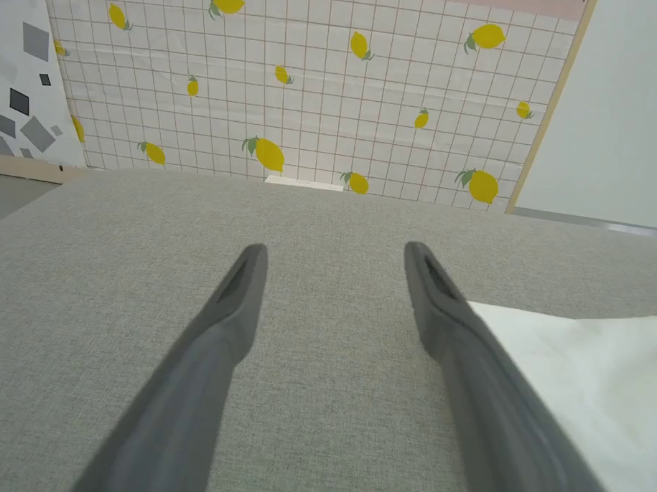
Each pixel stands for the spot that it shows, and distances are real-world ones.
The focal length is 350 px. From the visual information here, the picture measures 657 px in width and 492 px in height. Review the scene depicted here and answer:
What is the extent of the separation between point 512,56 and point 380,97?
307 millimetres

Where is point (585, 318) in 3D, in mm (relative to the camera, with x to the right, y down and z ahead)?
(219, 62, 300)

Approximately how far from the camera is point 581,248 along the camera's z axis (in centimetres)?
40.3

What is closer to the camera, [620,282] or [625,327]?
[625,327]

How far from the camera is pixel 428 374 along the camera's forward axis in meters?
0.243

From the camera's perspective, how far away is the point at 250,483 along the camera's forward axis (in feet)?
0.606

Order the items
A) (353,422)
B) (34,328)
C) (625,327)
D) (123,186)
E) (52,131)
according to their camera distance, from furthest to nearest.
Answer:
1. (52,131)
2. (123,186)
3. (625,327)
4. (34,328)
5. (353,422)

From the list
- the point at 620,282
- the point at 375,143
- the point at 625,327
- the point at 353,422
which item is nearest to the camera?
the point at 353,422

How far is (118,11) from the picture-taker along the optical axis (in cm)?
80.3

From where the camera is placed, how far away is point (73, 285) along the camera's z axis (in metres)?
0.280

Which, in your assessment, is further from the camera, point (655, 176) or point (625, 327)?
point (655, 176)

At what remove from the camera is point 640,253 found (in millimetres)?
413

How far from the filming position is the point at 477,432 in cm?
6.6

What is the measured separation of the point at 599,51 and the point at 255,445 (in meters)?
1.207

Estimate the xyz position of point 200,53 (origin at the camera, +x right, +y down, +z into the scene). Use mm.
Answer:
(-319, -482, 843)

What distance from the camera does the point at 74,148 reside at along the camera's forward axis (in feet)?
3.420

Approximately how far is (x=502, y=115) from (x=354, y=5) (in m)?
0.439

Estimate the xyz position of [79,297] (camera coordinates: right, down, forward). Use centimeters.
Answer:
(-19.5, 4.0, 27.0)

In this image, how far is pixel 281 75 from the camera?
2.798 feet

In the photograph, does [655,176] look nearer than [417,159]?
No

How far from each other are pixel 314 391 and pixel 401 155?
2.659 feet

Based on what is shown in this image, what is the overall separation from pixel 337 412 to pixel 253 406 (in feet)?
0.170

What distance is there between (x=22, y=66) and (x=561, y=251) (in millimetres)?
1307
